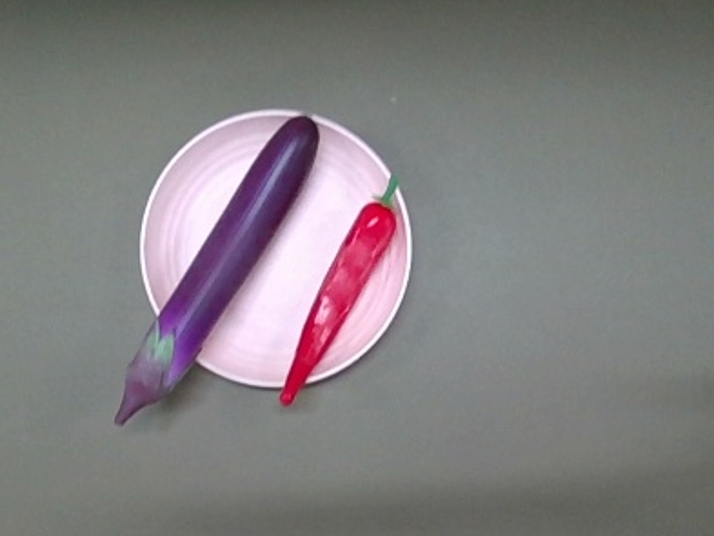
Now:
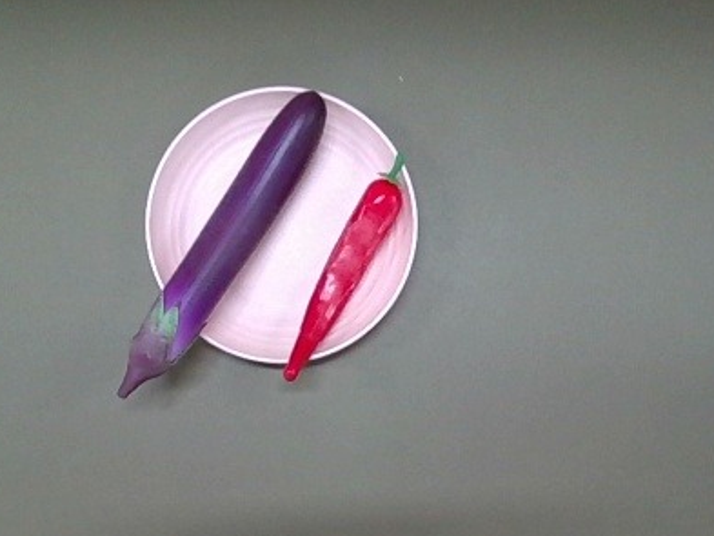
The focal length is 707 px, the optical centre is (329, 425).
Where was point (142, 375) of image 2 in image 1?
[138, 401]
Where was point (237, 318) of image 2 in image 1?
[233, 341]
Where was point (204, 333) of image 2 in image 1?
[200, 357]
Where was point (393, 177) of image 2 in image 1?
[386, 200]
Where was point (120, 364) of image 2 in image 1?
[117, 391]
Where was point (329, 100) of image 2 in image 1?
[322, 124]
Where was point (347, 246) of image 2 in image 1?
[342, 269]
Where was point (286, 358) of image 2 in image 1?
[282, 382]
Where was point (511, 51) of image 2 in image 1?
[503, 71]
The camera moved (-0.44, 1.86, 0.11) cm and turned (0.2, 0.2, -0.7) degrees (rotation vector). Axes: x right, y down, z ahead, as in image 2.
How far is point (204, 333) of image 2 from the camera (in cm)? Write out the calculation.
In image 1: (200, 357)
Lens distortion: small
With the camera's turn undone = (200, 357) rotated by (-0.2, -0.2, 0.7) degrees = (198, 358)
Parallax in y = 358 - 333 = 25 px
Pixels from centre = 358 - 425 = -67 px
Depth = (focal length * move down - pixels from centre * move ahead) / parallax = (707 * 1.86 - (-67) * 0.11) / 25 = (1315.02 - (-7.37)) / 25 = 1322.39 / 25 = 52.9 cm
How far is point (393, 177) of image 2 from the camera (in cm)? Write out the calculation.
In image 1: (386, 200)
Lens distortion: small
With the camera's turn undone = (386, 200) rotated by (-0.2, -0.2, 0.7) degrees = (386, 203)
Parallax in y = 203 - 177 = 26 px
Pixels from centre = 203 - 425 = -222 px
Depth = (focal length * move down - pixels from centre * move ahead) / parallax = (707 * 1.86 - (-222) * 0.11) / 26 = (1315.02 - (-24.42)) / 26 = 1339.44 / 26 = 51.5 cm
